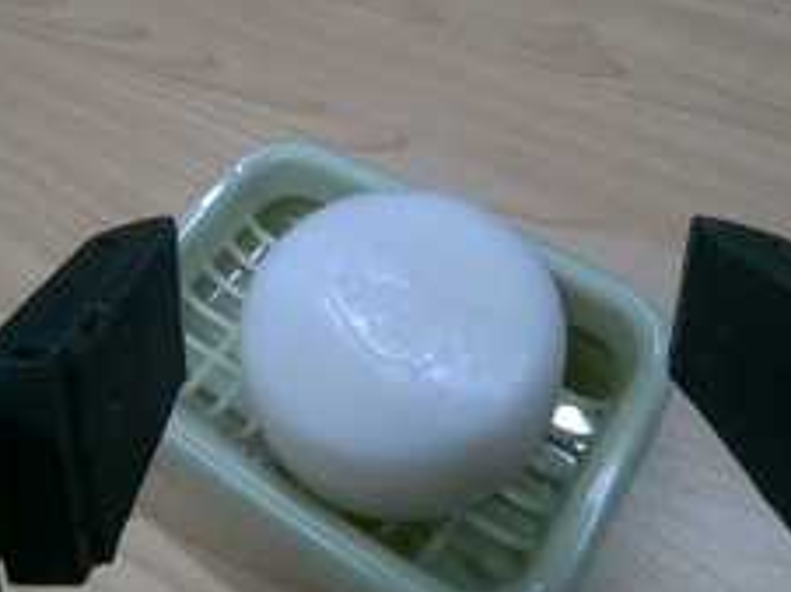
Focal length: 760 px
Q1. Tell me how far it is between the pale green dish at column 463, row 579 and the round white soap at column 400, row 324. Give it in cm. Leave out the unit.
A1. 5.1

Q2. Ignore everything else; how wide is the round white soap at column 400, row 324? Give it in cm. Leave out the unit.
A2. 6.1

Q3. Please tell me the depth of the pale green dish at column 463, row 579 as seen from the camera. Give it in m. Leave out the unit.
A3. 0.146

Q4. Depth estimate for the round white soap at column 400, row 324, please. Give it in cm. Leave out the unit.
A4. 14.5

